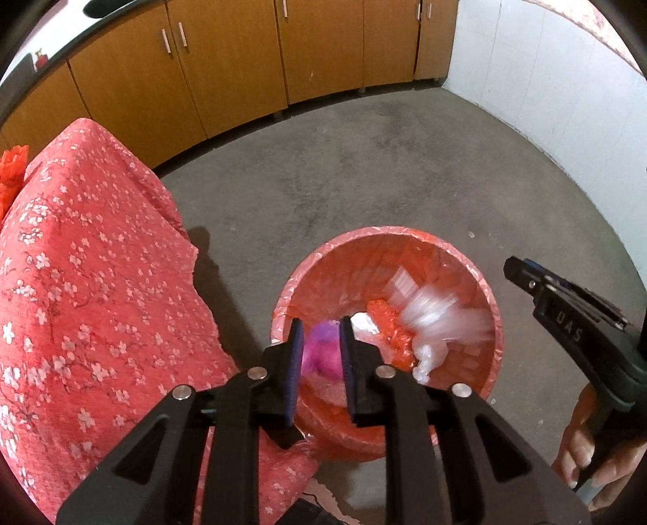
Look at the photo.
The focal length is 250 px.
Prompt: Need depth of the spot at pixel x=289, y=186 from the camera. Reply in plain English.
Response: The spot at pixel x=289, y=186 sits about 76.2 cm away.

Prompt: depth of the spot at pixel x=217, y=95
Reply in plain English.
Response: It's roughly 72.9 cm from the lens.

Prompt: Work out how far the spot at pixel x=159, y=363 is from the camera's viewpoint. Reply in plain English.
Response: Approximately 15.9 cm.

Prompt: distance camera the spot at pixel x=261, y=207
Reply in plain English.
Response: About 72.4 cm.

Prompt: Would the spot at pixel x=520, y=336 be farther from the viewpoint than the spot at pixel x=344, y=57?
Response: No

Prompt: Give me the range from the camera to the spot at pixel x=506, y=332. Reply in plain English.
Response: I'd say 48.5 cm.

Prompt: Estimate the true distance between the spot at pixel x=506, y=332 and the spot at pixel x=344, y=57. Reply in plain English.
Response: Roughly 121.3 cm.

